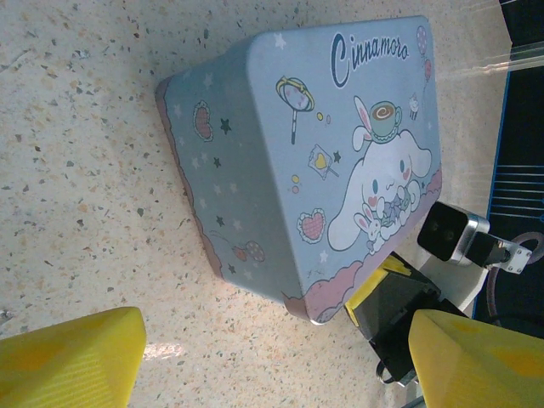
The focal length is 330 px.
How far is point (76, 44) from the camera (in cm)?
14.1
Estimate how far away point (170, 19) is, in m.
0.170
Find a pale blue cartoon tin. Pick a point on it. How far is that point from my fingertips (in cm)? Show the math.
Where the fingertips would meet: at (276, 325), depth ≈ 9.3 cm
Pale blue cartoon tin: at (303, 133), depth ≈ 13.5 cm
Forward = object depth - fingertip depth = 13.5 - 9.3 = 4.2 cm
Right of the fingertips ≈ 1.1 cm
Down from the fingertips ≈ -6.3 cm
Straight-line distance = sqrt(forward^2 + right^2 + down^2) = sqrt(4.2^2 + 1.1^2 + (-6.3)^2) = 7.7 cm
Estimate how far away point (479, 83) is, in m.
0.574
